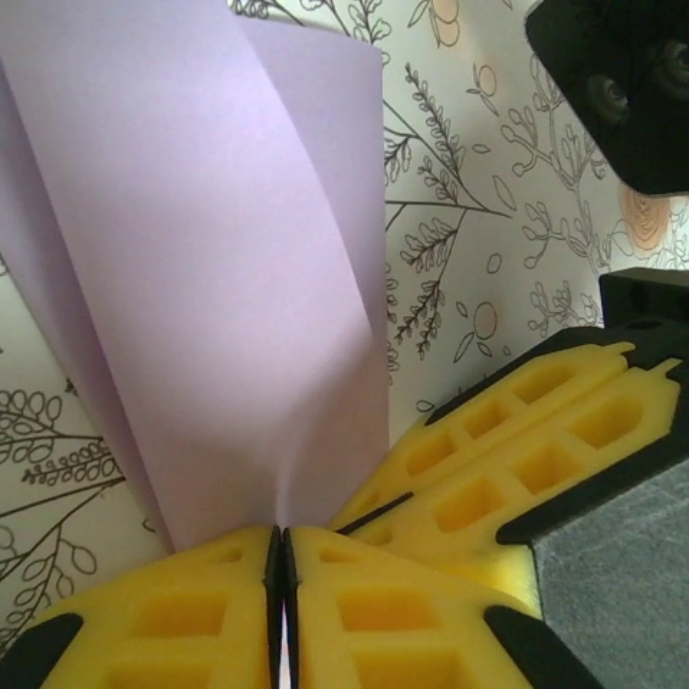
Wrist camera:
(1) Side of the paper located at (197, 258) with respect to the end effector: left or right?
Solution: Left.
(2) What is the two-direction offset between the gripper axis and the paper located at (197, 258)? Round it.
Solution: Left: 0.01 m, up: 0.05 m.
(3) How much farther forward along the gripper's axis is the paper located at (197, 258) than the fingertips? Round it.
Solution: About 0.01 m.
